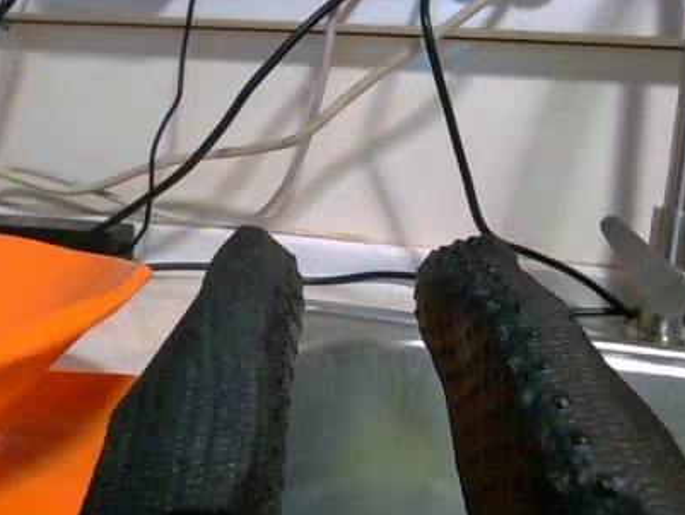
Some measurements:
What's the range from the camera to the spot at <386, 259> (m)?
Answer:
0.550 meters
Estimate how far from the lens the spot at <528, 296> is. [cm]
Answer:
8.0 centimeters
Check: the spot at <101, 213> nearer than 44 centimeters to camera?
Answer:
no
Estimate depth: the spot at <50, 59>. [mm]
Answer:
584 millimeters
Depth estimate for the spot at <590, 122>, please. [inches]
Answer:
20.0 inches
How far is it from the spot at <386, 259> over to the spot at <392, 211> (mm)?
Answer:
39 millimeters
